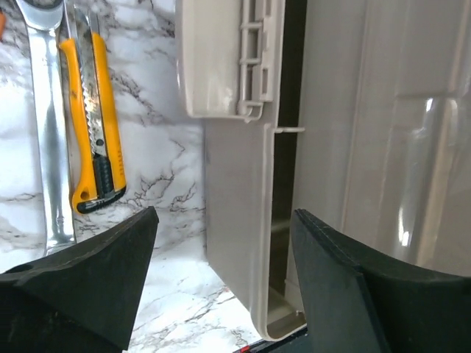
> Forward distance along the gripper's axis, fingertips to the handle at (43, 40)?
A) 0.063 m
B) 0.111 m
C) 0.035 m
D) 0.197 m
B) 0.111 m
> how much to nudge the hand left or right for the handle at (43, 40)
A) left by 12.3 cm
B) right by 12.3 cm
A) left by 12.3 cm
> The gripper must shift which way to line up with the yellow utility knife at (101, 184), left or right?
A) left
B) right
A) left
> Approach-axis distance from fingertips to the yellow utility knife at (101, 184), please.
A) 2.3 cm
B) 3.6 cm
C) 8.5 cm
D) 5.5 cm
D) 5.5 cm
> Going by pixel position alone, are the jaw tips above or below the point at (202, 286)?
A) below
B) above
B) above
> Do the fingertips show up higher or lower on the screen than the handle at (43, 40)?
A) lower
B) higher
A) lower
